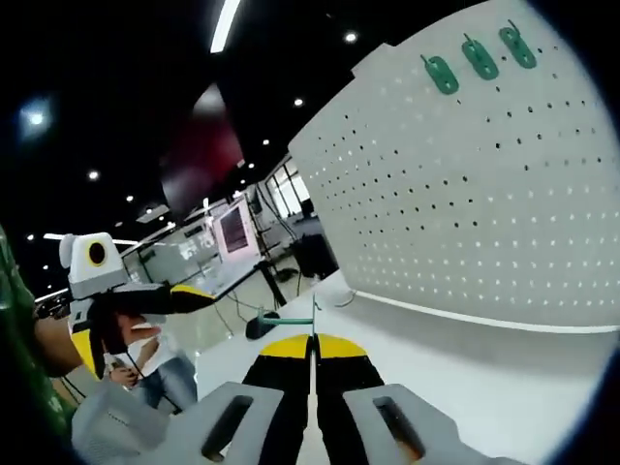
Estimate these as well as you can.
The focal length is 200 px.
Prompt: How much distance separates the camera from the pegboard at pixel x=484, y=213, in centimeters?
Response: The pegboard at pixel x=484, y=213 sits about 16.2 cm away.

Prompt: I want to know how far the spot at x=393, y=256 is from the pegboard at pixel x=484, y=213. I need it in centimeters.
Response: Roughly 17.1 cm in a straight line.

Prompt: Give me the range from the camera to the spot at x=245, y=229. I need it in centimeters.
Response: I'd say 74.1 cm.

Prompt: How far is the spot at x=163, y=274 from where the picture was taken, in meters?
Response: 4.903 m, roughly.

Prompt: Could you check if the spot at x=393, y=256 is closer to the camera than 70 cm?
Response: Yes.

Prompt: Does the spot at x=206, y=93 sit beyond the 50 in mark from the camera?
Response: No.

